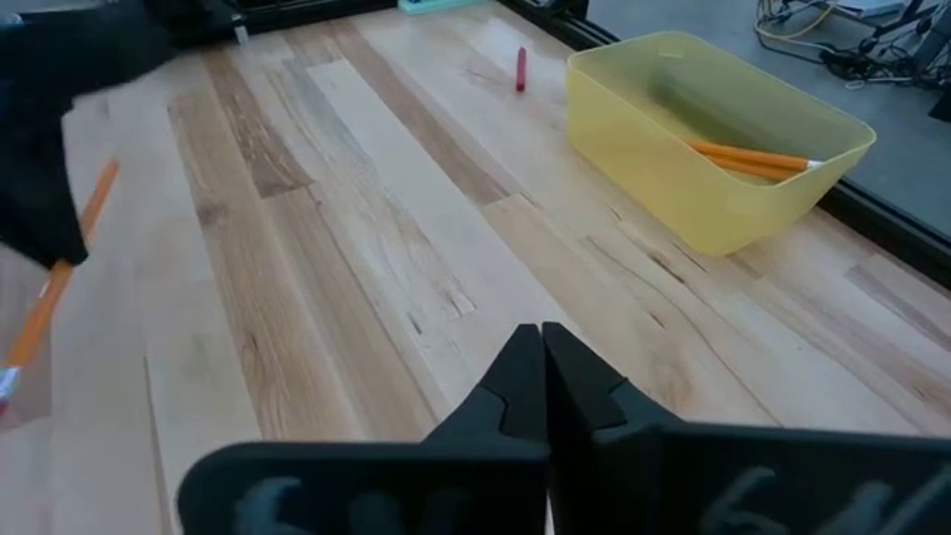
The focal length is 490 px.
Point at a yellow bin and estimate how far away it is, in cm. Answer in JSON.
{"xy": [661, 91], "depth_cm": 43.9}
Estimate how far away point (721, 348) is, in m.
0.279
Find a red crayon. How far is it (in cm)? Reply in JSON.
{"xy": [523, 54], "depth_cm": 50.9}
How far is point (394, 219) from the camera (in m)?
0.344
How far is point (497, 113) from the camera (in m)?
0.440
